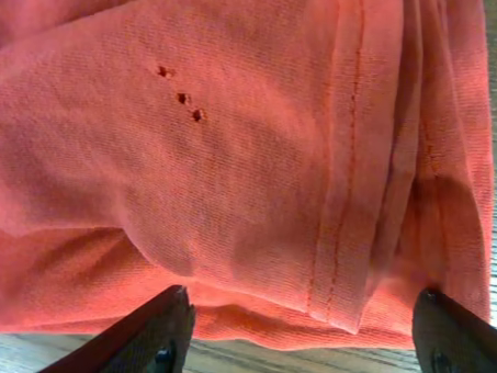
<question>From the fingertips, how would one move along the gripper's axes to arrive at the orange-red fabric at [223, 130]?
A: left: 2 centimetres, up: 4 centimetres and forward: 2 centimetres
B: right: 2 centimetres, up: 4 centimetres and forward: 2 centimetres
C: right: 2 centimetres, down: 4 centimetres and forward: 2 centimetres
D: left: 2 centimetres, down: 4 centimetres and forward: 2 centimetres</question>
<answer>A</answer>
